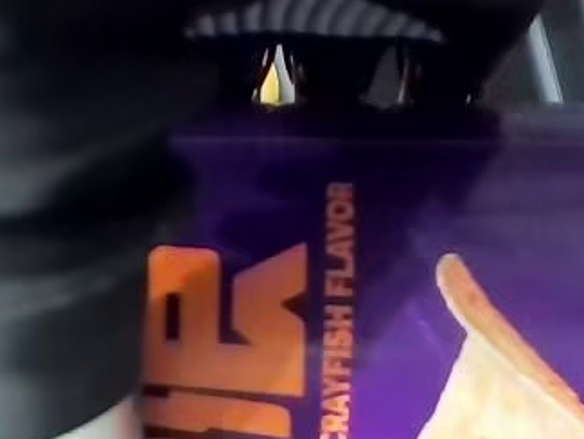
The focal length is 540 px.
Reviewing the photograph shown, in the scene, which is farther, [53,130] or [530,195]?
[530,195]

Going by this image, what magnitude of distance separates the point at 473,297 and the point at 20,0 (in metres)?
0.064

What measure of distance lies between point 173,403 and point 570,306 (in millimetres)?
57

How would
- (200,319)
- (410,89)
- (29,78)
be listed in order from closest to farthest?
(29,78)
(200,319)
(410,89)

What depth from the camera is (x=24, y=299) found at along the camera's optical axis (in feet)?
0.161

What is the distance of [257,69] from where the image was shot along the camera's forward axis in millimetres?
89

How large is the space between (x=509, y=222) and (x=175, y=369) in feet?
0.168

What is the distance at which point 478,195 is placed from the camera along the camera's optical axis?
81 millimetres

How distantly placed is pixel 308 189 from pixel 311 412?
3.2cm

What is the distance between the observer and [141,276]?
0.059 metres

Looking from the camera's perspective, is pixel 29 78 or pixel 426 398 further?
pixel 426 398

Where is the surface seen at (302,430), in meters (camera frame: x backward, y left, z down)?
(-0.076, -0.002, 0.031)

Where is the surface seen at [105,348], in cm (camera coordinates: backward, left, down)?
(-5.7, 2.1, 1.4)

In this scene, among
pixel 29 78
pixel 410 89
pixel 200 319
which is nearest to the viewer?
pixel 29 78

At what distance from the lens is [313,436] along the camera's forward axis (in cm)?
7.6

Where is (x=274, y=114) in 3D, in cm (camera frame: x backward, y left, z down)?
(-8.5, 0.3, -1.5)

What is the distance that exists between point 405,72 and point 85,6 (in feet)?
0.211

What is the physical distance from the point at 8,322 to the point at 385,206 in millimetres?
51

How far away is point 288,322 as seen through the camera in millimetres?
75

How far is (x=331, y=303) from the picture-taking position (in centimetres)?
7.6

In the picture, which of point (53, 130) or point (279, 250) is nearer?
point (53, 130)

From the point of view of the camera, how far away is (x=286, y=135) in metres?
0.082

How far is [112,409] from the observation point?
0.062 metres
